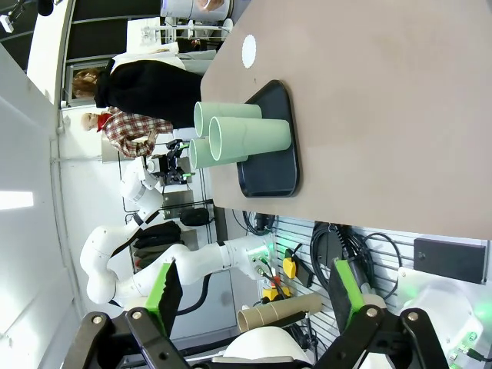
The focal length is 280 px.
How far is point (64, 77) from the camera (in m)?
3.503
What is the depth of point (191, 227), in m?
4.496
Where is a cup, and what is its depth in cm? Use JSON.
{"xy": [236, 137], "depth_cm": 51.4}
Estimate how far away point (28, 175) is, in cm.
258.7
